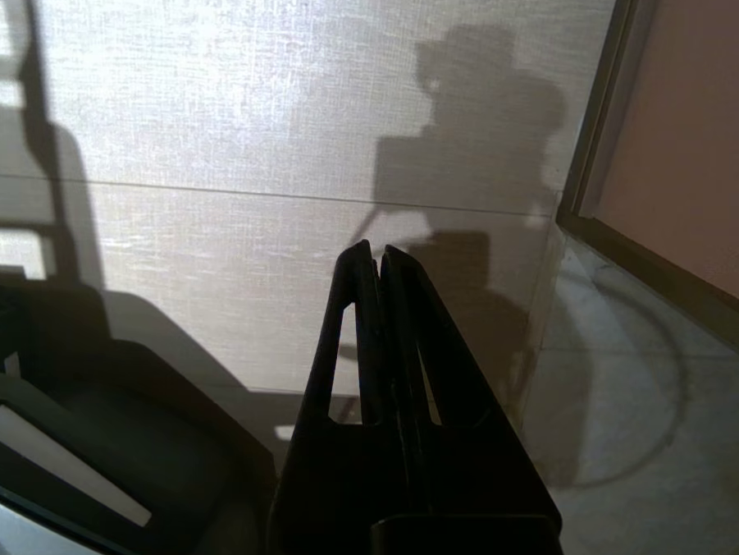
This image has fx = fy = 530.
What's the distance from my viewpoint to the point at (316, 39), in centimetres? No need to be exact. 41 centimetres
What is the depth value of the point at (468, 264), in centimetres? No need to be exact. 48 centimetres
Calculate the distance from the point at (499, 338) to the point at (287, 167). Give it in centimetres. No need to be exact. 25 centimetres
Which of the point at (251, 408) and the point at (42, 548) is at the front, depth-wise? the point at (42, 548)
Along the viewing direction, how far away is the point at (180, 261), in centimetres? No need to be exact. 47 centimetres
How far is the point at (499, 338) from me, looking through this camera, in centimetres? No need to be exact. 51 centimetres
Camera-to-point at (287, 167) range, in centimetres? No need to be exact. 44 centimetres
